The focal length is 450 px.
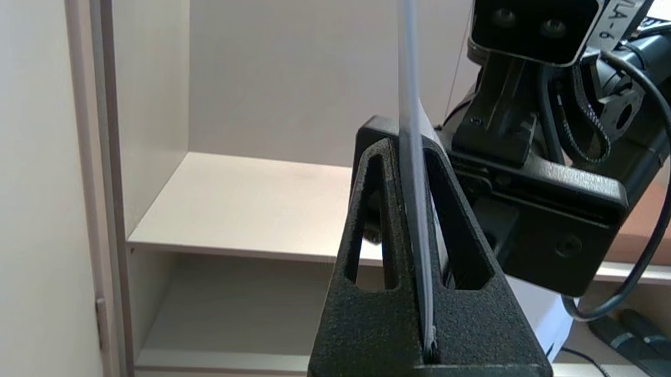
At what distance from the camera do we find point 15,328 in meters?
0.576

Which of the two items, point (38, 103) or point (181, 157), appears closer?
point (38, 103)

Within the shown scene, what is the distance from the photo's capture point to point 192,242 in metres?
0.926

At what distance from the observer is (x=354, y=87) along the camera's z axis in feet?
4.106

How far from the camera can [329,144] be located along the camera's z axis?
132.2 cm

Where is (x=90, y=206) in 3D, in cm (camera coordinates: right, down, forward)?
(-42.3, 3.0, 78.4)

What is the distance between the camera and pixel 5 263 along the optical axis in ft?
1.785

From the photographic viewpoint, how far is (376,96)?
1.266m

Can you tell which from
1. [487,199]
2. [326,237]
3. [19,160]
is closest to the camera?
[487,199]

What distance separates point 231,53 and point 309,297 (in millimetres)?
721

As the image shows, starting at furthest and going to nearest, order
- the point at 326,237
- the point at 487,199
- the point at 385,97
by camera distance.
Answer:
the point at 385,97, the point at 326,237, the point at 487,199

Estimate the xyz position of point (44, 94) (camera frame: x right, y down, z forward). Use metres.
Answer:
(-0.391, -0.128, 0.608)

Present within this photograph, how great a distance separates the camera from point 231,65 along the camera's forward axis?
1.201 meters

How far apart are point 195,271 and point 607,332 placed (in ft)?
4.066

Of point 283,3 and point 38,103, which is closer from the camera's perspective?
point 38,103

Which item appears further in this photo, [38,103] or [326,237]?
[326,237]

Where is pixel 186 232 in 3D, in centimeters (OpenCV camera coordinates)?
(-31.3, 9.2, 95.1)

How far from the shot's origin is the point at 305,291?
133.4 centimetres

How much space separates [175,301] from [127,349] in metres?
0.227

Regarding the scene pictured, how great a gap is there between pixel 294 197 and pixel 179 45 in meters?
0.467

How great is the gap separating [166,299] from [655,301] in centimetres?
145.1

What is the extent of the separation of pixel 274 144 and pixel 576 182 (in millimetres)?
1170

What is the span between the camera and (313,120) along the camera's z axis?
4.219 feet
